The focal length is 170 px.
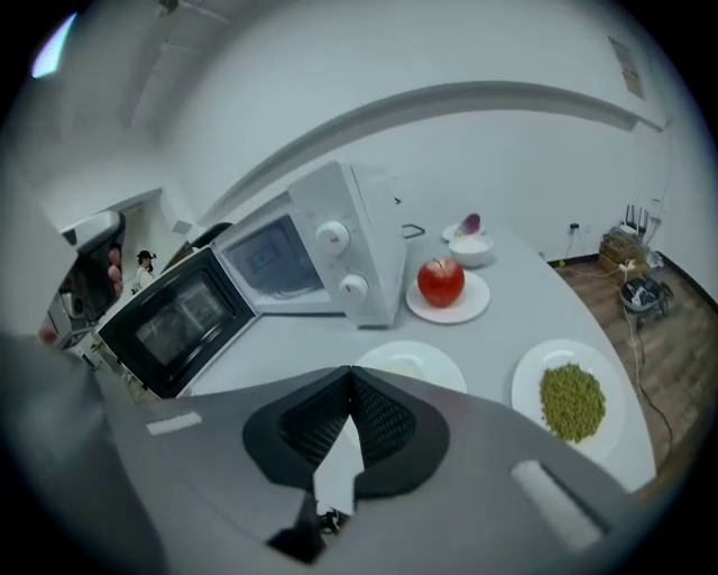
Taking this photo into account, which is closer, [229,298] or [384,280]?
[384,280]

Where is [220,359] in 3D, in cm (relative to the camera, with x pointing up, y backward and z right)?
(-20.3, -36.3, -37.2)

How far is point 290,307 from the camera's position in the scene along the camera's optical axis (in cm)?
40.4

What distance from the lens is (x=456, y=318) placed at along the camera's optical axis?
24.7cm

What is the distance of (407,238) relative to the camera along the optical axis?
0.622 meters

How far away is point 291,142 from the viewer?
38.12 inches

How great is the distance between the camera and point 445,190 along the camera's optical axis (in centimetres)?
104.3

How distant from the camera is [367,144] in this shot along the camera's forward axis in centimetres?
100.1

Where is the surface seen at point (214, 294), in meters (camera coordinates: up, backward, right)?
(-0.026, -0.376, -0.384)

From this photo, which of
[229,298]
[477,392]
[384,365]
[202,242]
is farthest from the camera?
[202,242]

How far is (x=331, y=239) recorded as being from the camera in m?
0.196

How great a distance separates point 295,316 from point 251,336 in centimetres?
14.4

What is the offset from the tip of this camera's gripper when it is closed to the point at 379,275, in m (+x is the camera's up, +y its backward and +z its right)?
(0.066, -0.121, 0.036)

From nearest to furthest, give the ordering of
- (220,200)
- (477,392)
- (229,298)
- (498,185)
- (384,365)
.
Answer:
1. (477,392)
2. (384,365)
3. (229,298)
4. (498,185)
5. (220,200)

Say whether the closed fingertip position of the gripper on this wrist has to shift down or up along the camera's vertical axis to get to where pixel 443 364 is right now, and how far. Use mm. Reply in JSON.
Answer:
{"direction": "down", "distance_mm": 49}

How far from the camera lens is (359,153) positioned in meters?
1.050

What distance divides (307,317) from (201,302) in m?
0.290

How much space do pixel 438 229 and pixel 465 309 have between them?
1.497ft

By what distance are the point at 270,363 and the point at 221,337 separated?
0.679ft

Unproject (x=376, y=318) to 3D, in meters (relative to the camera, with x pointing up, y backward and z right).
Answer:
(-0.055, -0.273, 0.030)

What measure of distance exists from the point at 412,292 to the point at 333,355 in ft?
0.637

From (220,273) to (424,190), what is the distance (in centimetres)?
128.4

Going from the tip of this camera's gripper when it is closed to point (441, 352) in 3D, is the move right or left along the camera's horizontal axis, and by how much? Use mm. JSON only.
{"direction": "right", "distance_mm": 126}

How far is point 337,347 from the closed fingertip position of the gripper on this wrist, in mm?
200

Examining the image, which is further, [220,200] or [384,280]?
[220,200]

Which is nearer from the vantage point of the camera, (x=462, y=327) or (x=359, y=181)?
(x=359, y=181)

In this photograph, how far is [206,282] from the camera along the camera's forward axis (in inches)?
14.01
